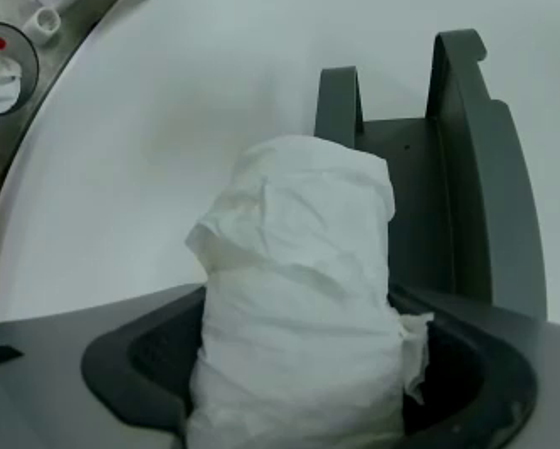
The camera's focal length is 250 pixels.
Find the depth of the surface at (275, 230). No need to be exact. 8 centimetres.
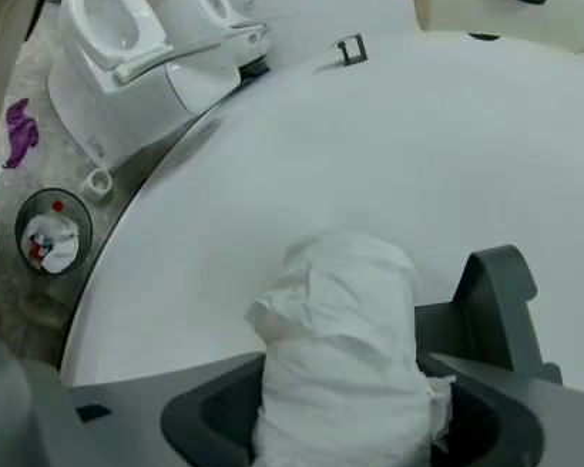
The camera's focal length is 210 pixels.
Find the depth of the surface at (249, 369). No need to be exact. 7 centimetres.
